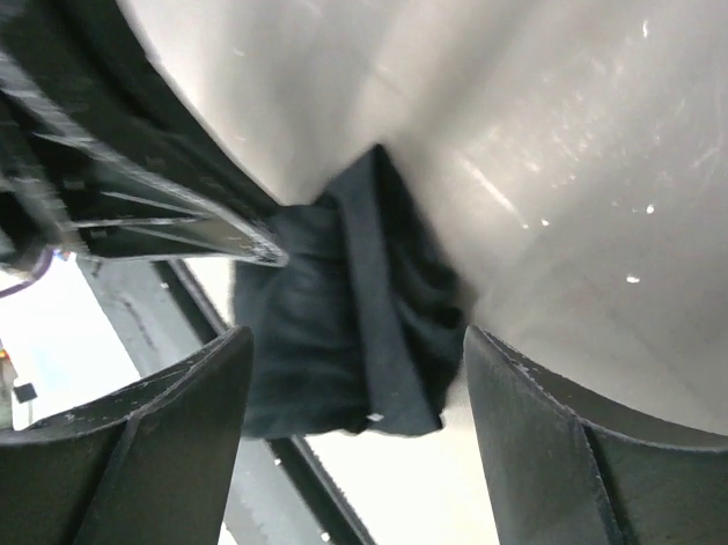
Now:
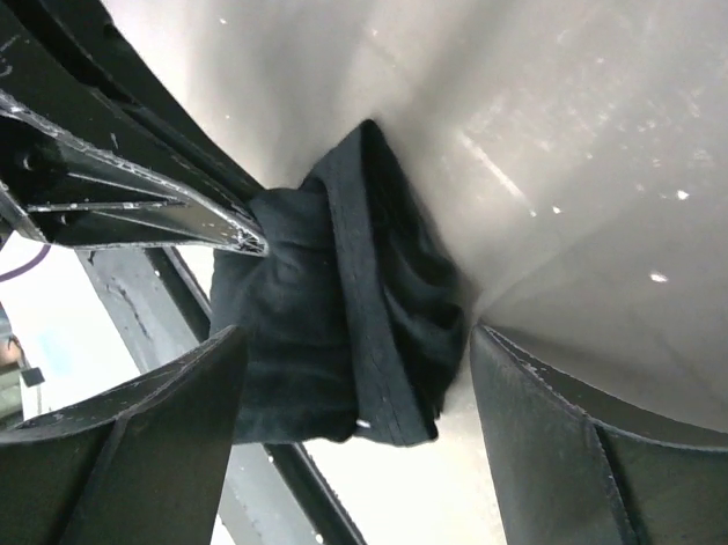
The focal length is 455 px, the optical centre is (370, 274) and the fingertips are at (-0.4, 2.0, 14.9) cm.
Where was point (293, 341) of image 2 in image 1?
[311, 344]
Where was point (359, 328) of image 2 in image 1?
[371, 330]
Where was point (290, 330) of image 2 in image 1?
[308, 334]
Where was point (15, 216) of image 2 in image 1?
[54, 232]
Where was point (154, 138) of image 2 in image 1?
[187, 161]
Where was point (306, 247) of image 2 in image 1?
[322, 257]
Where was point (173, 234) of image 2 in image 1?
[196, 247]
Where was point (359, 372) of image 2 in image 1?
[371, 370]
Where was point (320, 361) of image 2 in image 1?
[335, 361]
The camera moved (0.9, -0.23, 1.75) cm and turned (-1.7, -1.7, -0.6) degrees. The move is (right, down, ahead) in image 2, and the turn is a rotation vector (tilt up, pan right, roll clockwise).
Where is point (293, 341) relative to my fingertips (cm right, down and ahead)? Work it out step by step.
Match in image 1: (311, 344)
Lens distortion: small
With the camera's turn undone = (311, 344) rotated by (1.7, 1.7, 0.6) degrees = (324, 329)
Disparity in x = 324 − 293 = 31 px
Pixels from centre = 324 − 370 = -46 px
Depth = (focal length × move right − pixels from centre × move ahead) / disparity = (455 × 0.9 − (-46) × 1.75) / 31 = (409.5 − (-80.5)) / 31 = 490 / 31 = 15.8 cm
Right of the camera = (x − centre x) × depth / focal length = (293 − 370) × 15.8 / 455 = -2.7 cm
Down from the camera = (y − centre y) × depth / focal length = (341 − 274) × 15.8 / 455 = 2.3 cm
Offset = (right, down, depth) − fingertips = (-2.7, 2.3, 15.8) − (-0.4, 2.0, 14.9) = (-2.3, 0.3, 0.9) cm
Between the fingers? maybe
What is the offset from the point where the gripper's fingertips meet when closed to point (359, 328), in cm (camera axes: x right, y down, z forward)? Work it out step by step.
Match in image 1: (371, 330)
Lens distortion: small
With the camera's turn undone = (371, 330) rotated by (1.7, 1.7, 0.6) degrees = (384, 316)
Disparity in x = 384 − 359 = 25 px
Pixels from centre = 384 − 370 = 14 px
Depth = (focal length × move right − pixels from centre × move ahead) / disparity = (455 × 0.9 − 14 × 1.75) / 25 = (409.5 − 24.5) / 25 = 385 / 25 = 15.4 cm
Right of the camera = (x − centre x) × depth / focal length = (359 − 370) × 15.4 / 455 = -0.4 cm
Down from the camera = (y − centre y) × depth / focal length = (328 − 274) × 15.4 / 455 = 1.8 cm
Offset = (right, down, depth) − fingertips = (-0.4, 1.8, 15.4) − (-0.4, 2.0, 14.9) = (0.0, -0.2, 0.5) cm
Between the fingers? yes
